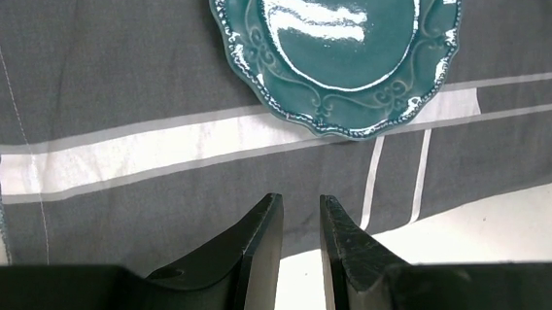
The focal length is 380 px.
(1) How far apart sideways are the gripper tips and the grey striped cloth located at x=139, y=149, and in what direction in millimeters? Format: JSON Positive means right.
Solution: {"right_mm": -109}
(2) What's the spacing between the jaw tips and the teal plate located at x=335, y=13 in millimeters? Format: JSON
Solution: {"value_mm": 191}
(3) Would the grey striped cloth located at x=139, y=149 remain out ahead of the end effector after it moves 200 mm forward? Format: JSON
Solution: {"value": false}
